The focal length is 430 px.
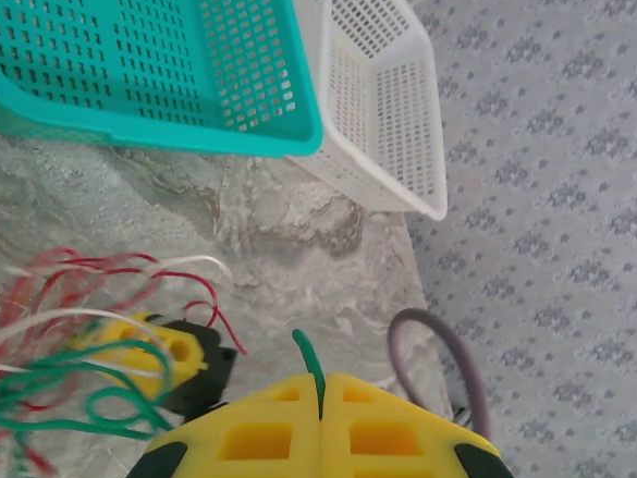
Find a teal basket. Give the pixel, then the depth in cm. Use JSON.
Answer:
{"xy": [123, 54], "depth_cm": 36.1}

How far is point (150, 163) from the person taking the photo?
362mm

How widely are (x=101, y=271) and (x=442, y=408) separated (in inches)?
21.50

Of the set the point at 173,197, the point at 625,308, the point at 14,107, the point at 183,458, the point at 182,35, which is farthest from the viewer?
the point at 625,308

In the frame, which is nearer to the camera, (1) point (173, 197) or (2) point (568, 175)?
(1) point (173, 197)

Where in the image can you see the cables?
(69,354)

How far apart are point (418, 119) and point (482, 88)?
0.462 ft

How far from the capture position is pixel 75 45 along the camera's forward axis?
1.088ft

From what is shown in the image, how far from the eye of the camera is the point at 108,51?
351mm

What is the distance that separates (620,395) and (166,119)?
2.254 feet

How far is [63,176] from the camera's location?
0.304 meters

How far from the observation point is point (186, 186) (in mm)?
385

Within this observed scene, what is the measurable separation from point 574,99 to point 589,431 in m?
0.486

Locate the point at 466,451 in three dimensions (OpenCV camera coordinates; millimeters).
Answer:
(21, 31, 61)

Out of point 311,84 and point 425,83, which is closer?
point 311,84

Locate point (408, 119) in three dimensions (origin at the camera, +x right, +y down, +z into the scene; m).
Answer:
(0.137, -0.182, 0.650)

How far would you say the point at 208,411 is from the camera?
0.752ft

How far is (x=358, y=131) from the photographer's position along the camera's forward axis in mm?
645

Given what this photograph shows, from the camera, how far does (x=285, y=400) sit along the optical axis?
0.079m
